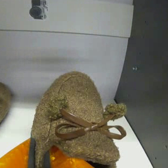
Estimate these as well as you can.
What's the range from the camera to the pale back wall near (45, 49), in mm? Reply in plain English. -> The pale back wall near (45, 49) lies at roughly 320 mm from the camera.
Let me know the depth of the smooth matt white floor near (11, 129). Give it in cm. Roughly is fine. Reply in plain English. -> Looking through the camera, the smooth matt white floor near (11, 129) is about 26 cm away.
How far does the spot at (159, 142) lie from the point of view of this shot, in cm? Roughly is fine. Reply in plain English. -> Measured from the camera, the spot at (159, 142) is 22 cm away.
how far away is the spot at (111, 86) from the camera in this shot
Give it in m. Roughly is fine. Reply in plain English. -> Measured from the camera, the spot at (111, 86) is 0.39 m away.
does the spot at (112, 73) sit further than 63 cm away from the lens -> no
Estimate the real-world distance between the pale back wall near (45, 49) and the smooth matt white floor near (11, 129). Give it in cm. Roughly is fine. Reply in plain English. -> Taking depth into account, the pale back wall near (45, 49) and the smooth matt white floor near (11, 129) are 18 cm apart.
